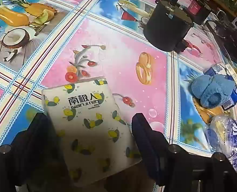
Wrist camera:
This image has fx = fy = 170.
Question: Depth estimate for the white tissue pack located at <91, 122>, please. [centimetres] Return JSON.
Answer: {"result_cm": 11.2}

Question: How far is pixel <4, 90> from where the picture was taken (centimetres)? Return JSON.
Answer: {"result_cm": 11.8}

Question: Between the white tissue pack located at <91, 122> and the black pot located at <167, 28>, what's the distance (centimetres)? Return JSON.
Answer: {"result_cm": 16.5}

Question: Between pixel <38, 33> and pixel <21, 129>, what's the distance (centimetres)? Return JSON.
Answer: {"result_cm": 11.2}

